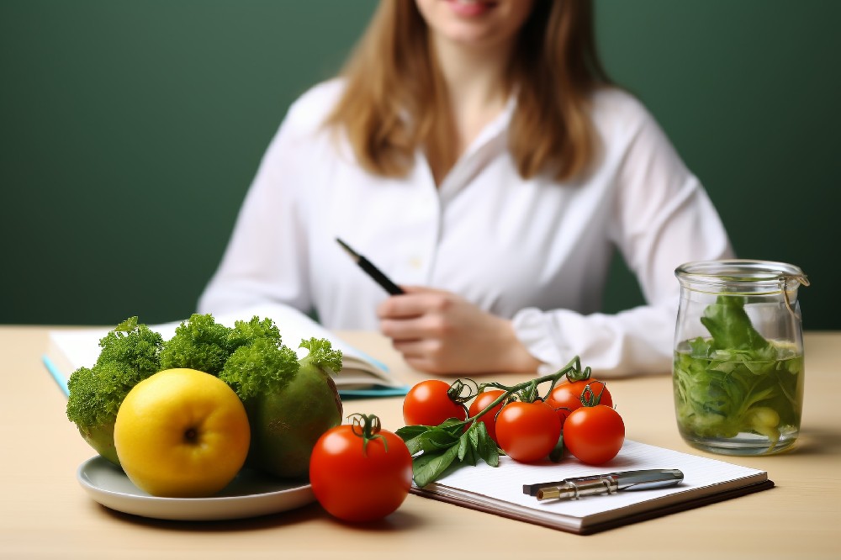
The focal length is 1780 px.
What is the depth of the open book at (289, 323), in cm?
148.1
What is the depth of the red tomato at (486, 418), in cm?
120.9
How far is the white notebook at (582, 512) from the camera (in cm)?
112.3
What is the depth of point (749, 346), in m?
1.217
